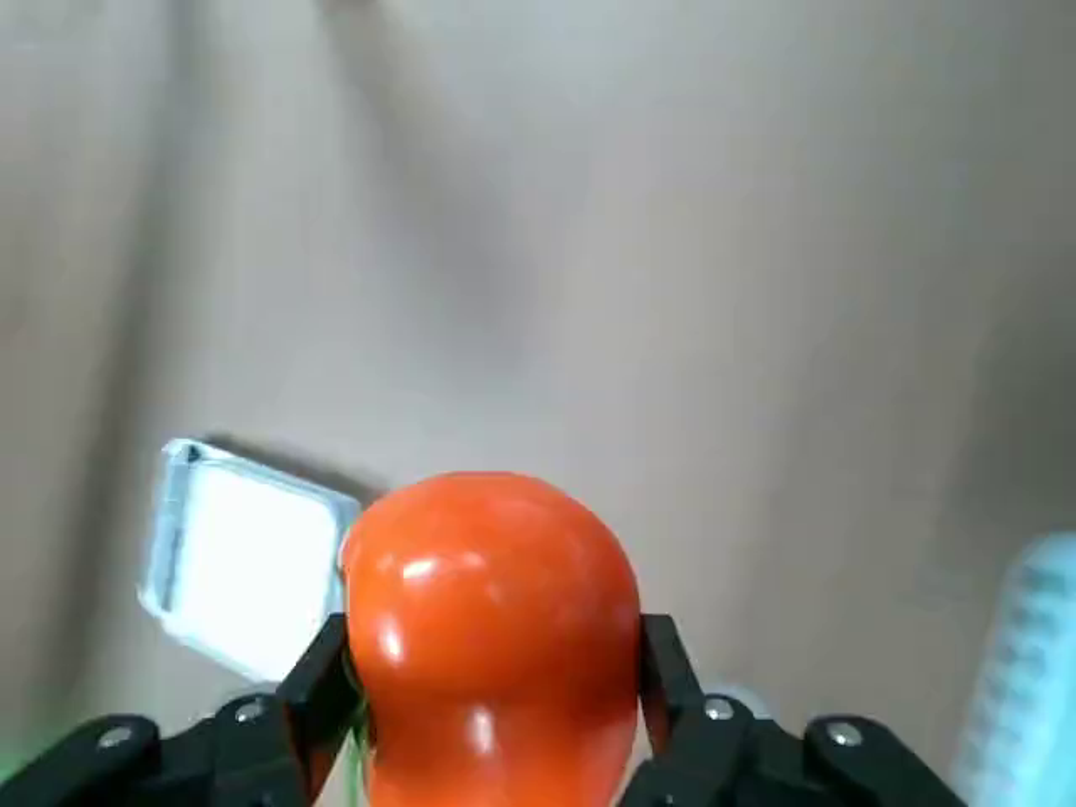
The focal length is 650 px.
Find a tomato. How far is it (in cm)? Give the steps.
Pixel: (495, 592)
Endpoints: (350, 639), (638, 639)
Size in the image = 638 - 350 = 288 px
Physical size ≈ 5.9 cm
Distance from the camera = focal length × physical size / size in the image = 650 × 5.9 / 288 = 13.3 cm
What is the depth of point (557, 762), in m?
0.126
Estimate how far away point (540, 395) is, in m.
0.407
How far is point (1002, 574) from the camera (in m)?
0.305
